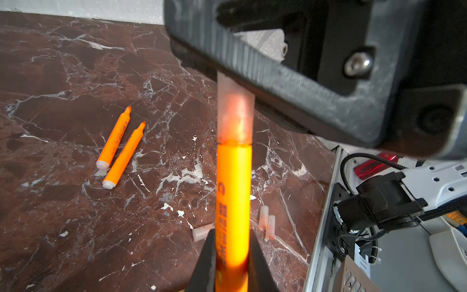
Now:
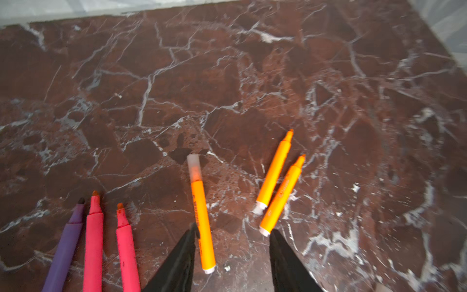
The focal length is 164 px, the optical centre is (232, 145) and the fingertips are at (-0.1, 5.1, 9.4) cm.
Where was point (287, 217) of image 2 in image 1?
[136, 170]
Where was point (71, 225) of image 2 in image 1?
out of view
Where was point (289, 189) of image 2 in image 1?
[132, 146]
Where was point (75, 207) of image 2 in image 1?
out of view
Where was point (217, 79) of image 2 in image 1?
[33, 73]
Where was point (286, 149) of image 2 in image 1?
[124, 118]
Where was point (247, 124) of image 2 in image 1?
[80, 107]
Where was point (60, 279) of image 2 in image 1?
out of view
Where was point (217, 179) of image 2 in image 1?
[39, 157]
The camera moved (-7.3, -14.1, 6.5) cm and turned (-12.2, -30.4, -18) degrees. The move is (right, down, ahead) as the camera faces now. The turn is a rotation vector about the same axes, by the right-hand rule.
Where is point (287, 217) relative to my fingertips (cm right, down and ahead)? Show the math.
Match in image 1: (136, 170)
Lens distortion: small
Without the rotation = (136, 170) rotated by (12.2, 30.4, 18) degrees = (234, 120)
Parallax in y = 120 - 217 = -97 px
Pixels from centre = 120 - 145 = -25 px
Depth = (focal length * move down - pixels from centre * move ahead) / parallax = (164 * (-14.1) - (-25) * 6.5) / (-97) = (-2312.4 - (-162.5)) / (-97) = -2149.9 / (-97) = 22.2 cm
Right of the camera: about 7.4 cm
Down from the camera: about 9.1 cm
From the fingertips = (right, down, depth) - fingertips = (7.4, 9.1, 22.2) - (-0.1, 5.1, 9.4) = (7.5, 4.0, 12.8) cm
Would the fingertips close on that exact spot? no
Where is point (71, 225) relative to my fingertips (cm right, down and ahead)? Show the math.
Match in image 1: out of view, so can't triangulate
Estimated depth: about 18.1 cm
Right of the camera: about -17.9 cm
Down from the camera: about 8.3 cm
From the fingertips = (right, down, depth) - fingertips = (-17.9, 8.3, 18.1) - (-0.1, 5.1, 9.4) = (-17.8, 3.2, 8.7) cm
Would the fingertips close on that exact spot? no
